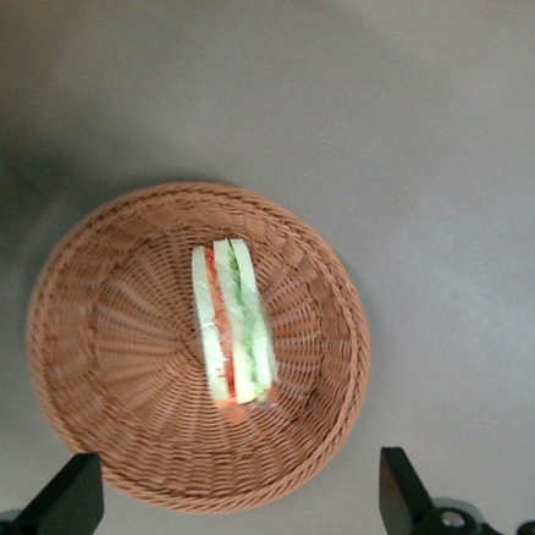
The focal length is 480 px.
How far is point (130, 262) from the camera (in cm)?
42.3
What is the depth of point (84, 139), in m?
0.42
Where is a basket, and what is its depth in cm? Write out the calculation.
Position in the image: (106, 367)
Opposite edges: (72, 232), (327, 461)
Size in the image = √((327 - 72)² + (461 - 232)²) = 343 px
True size ≈ 28.8 cm
Depth = focal length · true size / size in the image = 480 · 28.8 / 343 = 40.3 cm
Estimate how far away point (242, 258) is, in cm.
39.2
